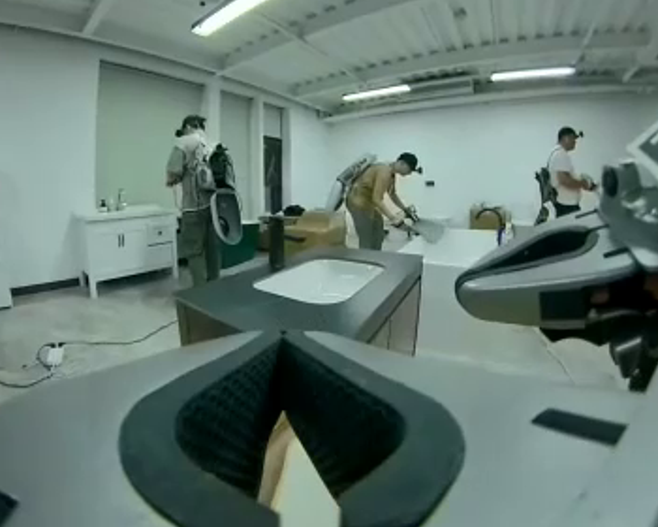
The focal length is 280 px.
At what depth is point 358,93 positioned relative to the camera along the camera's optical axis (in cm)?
414.1

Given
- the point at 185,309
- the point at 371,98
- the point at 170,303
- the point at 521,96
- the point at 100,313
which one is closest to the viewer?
the point at 185,309

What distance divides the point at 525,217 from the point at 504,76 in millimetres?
2239

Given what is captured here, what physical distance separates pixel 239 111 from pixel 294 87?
116.6 centimetres

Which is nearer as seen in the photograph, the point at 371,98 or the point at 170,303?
the point at 170,303

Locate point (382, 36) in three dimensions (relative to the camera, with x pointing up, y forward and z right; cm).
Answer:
(265.6, 275.8, 76.1)

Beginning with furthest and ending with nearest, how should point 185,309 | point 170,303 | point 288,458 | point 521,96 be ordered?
point 521,96 > point 170,303 > point 185,309 > point 288,458

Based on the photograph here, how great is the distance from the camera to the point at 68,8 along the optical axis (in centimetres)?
127.2

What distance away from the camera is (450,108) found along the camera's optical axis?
424.9cm

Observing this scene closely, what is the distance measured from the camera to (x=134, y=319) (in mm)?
1931

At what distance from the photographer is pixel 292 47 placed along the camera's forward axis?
2.94m

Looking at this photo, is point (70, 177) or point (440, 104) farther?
point (440, 104)

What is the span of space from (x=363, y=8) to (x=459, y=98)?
2.56 metres

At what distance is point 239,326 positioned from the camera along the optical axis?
0.58 metres

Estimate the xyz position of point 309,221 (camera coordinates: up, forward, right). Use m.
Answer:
(0.588, 3.976, -0.269)

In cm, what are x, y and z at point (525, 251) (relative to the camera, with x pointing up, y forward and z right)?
(0.3, 17.7, 12.9)

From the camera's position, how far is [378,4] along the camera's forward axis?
1.95 metres

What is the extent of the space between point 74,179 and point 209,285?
104.47 inches

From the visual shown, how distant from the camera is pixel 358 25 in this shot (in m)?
2.49

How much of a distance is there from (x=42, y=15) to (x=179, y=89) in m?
1.90

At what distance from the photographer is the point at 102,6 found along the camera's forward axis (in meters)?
1.26

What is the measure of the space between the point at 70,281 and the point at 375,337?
10.261 ft
